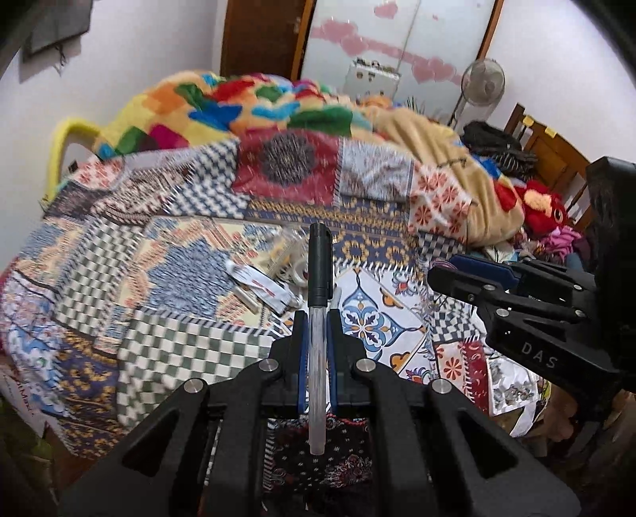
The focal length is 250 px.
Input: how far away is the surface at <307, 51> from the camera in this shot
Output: 1.440 meters
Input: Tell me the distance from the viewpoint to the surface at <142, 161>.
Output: 0.473 meters
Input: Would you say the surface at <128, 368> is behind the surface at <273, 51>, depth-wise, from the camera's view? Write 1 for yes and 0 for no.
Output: 0
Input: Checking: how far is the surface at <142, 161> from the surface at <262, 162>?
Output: 0.343 meters
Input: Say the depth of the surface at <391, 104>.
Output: 0.940 meters
